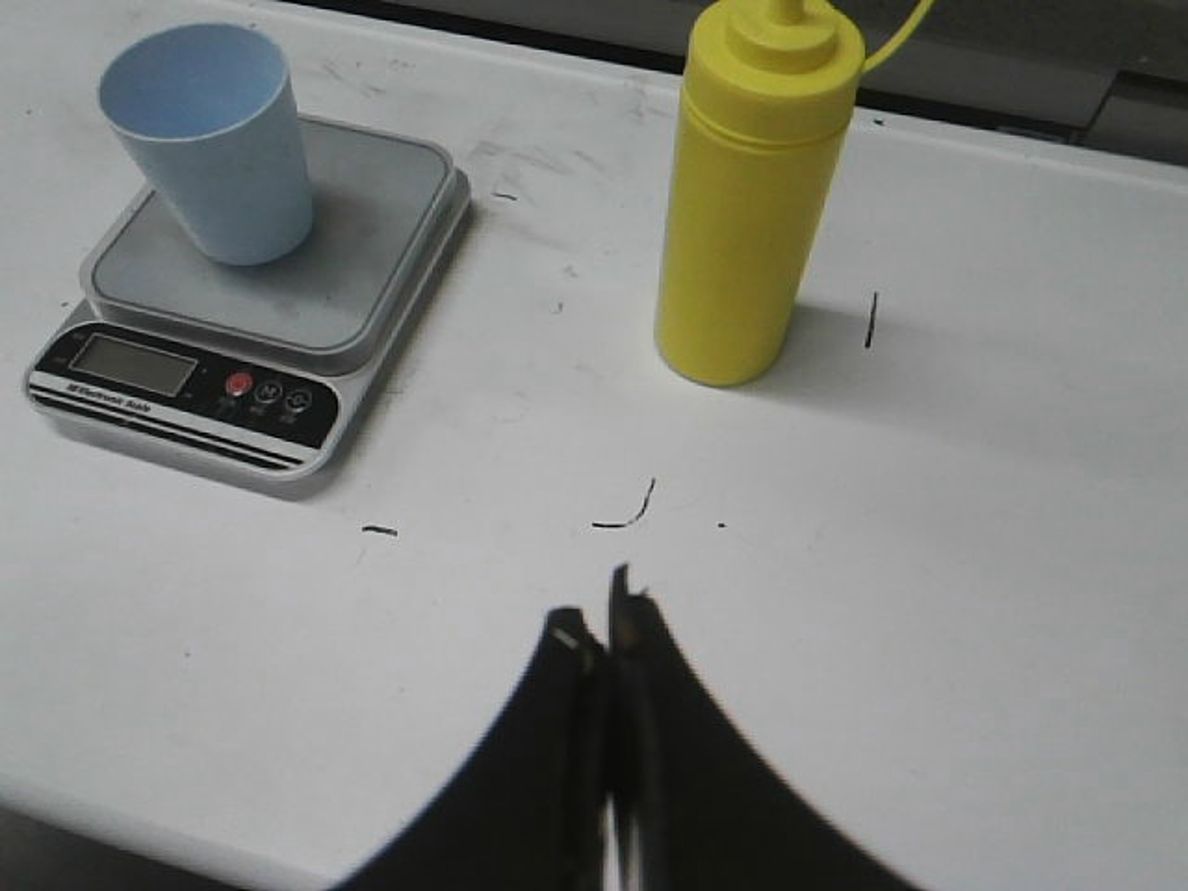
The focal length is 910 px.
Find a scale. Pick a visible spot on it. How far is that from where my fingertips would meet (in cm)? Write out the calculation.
Where the fingertips would meet: pixel (611, 674), depth ≈ 11.7 cm
Scale: pixel (205, 366), depth ≈ 41.5 cm
Ahead = object depth - fingertip depth = 41.5 - 11.7 = 29.8 cm
Right of the fingertips ≈ -17.6 cm
Down from the fingertips ≈ -5.8 cm
Total distance = sqrt(ahead^2 + right^2 + down^2) = sqrt(29.8^2 + (-17.6)^2 + (-5.8)^2) = 35.1 cm
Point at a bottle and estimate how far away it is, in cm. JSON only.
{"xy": [773, 69], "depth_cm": 30.8}
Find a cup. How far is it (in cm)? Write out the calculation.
Location: (195, 97)
Opposite edges: (152, 185), (292, 97)
Span in pixels = sqrt((292 - 152)^2 + (185 - 97)^2) = 165 px
Actual span ≈ 6.9 cm
Distance = focal length * actual span / span in pixels = 910 * 6.9 / 165 = 38.1 cm
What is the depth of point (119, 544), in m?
0.39
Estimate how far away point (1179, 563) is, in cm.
39.4
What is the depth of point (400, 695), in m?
0.36
